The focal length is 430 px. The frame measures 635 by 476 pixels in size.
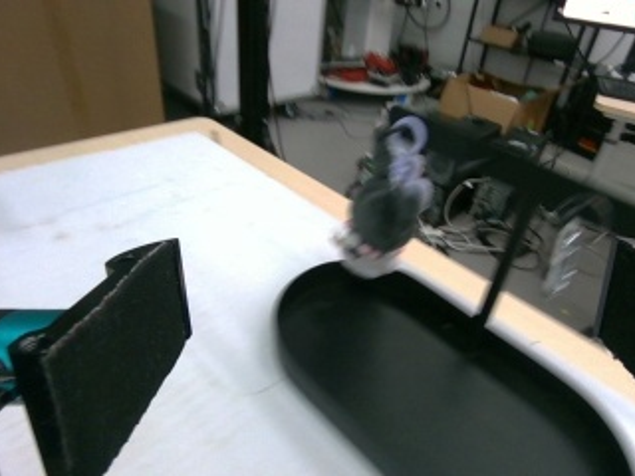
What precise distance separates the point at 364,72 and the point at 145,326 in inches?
118.37

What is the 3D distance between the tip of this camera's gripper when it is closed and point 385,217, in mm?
230

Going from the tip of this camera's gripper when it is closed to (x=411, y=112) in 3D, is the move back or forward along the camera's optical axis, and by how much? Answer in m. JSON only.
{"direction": "forward", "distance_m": 0.202}

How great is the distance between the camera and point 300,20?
249.0 cm

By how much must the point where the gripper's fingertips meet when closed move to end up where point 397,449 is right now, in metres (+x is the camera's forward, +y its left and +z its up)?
(0.191, -0.041, -0.144)

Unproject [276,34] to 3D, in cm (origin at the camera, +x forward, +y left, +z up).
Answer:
(242.5, 22.4, 113.9)

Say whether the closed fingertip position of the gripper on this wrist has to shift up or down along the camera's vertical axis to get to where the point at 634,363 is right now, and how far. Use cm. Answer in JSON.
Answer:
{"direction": "down", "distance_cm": 1.8}

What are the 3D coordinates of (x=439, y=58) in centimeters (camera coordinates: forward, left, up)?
(327.5, -94.8, 139.2)

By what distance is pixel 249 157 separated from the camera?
699 millimetres

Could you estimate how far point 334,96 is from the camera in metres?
2.963

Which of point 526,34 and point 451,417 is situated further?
point 526,34

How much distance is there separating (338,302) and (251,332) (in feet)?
0.288

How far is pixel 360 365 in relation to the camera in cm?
35.9

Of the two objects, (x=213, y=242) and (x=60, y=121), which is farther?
(x=60, y=121)

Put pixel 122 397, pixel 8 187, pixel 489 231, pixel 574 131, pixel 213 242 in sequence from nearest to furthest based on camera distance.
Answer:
1. pixel 122 397
2. pixel 213 242
3. pixel 8 187
4. pixel 489 231
5. pixel 574 131

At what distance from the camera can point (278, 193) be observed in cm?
57.6

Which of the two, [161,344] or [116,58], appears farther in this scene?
[116,58]

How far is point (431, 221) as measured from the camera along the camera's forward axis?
5.655 feet

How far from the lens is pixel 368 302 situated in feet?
1.376

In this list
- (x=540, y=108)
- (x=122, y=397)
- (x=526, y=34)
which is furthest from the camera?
(x=526, y=34)

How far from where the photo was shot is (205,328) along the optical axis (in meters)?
0.382

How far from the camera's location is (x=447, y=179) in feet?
5.320

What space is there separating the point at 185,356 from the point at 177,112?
2.258 meters

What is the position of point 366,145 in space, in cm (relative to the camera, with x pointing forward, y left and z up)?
(233.6, -26.8, 50.2)

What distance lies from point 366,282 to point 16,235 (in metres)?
0.367

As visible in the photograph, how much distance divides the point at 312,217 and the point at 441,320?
0.693 feet

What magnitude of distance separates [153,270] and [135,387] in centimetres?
2.0
